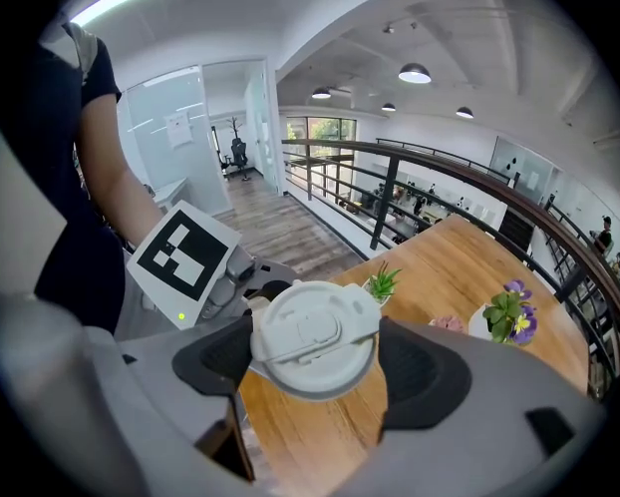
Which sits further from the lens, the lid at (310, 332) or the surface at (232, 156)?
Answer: the surface at (232, 156)
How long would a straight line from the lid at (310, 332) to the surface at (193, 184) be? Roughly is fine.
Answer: 2.6 metres
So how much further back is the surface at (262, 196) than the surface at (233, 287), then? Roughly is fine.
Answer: 2.5 metres
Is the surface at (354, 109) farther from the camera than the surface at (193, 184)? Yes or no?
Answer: yes
